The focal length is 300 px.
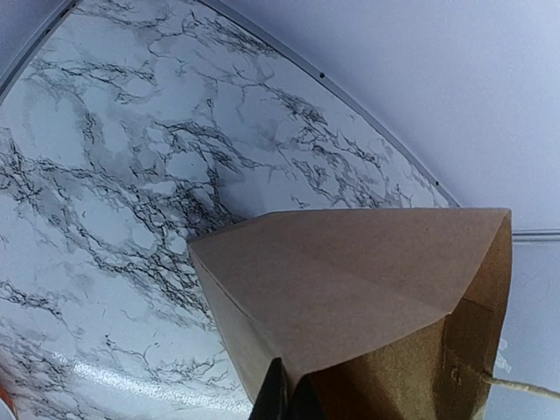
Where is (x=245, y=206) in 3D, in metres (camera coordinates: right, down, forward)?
(-0.054, -0.012, 0.395)

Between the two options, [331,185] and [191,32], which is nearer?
[191,32]

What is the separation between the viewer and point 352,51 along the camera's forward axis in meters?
0.423

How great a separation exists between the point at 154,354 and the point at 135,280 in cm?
9.8

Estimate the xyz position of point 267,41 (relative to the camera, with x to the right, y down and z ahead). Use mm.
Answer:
(-30, -290, 433)

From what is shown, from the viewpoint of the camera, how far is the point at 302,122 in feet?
1.482

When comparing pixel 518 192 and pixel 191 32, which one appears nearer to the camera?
pixel 191 32

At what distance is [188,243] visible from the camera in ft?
1.144

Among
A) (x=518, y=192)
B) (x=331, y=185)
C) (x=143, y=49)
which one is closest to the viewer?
(x=143, y=49)

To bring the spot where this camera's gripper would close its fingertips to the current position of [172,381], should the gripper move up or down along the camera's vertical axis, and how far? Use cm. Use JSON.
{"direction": "down", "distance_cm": 16.3}

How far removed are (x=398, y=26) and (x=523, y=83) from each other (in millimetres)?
218

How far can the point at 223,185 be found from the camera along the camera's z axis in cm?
38.0

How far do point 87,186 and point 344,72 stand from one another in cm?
44.2

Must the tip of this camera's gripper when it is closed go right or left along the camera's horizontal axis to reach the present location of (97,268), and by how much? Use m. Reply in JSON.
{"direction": "left", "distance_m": 0.218}

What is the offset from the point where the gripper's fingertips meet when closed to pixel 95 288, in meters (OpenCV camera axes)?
(-0.221, 0.031, 0.195)

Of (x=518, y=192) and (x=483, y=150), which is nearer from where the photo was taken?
(x=483, y=150)

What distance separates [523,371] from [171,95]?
1028mm

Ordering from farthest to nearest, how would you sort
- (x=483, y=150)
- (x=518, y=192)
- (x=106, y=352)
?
(x=518, y=192) > (x=483, y=150) > (x=106, y=352)

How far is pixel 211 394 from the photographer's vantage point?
13.80 inches

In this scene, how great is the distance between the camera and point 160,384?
316mm

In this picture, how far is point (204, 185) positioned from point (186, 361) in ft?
0.760

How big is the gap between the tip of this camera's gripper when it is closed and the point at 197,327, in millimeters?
296

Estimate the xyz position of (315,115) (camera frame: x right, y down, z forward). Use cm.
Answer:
(4.9, -16.6, 46.7)

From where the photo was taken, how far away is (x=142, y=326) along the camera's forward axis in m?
0.313

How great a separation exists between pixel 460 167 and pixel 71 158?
2.390ft

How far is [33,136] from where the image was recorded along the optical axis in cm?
25.1

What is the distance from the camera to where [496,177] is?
1.842 feet
